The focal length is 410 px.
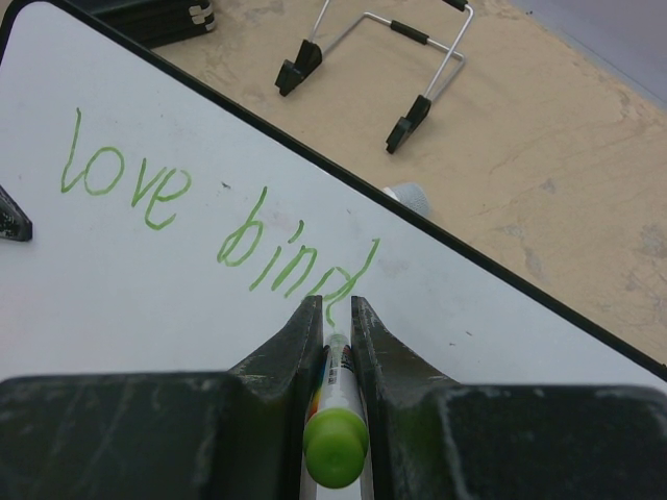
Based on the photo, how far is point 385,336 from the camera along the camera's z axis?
0.11 metres

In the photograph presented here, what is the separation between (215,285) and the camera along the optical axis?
250 mm

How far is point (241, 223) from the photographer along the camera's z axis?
246 millimetres

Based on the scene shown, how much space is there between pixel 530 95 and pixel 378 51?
0.620ft

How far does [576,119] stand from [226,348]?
17.70 inches

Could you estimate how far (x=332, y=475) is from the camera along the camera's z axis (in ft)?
0.25

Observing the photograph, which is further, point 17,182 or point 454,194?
point 454,194

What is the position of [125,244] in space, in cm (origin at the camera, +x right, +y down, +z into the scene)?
(-13.4, -0.8, 25.2)

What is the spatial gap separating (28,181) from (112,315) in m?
0.10

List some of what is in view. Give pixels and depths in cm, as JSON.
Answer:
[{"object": "green marker", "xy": [336, 438], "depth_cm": 7.4}]

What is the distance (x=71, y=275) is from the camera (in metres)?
0.25

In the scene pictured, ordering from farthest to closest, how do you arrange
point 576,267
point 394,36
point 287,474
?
1. point 394,36
2. point 576,267
3. point 287,474

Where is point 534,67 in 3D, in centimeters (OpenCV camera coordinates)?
(23.2, -22.9, 49.0)

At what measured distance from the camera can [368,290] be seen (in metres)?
0.24

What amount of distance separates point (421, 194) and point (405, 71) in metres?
0.20

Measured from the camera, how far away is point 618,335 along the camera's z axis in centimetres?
36.6

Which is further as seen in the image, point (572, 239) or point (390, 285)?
point (572, 239)

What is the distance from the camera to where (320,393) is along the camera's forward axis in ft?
0.29
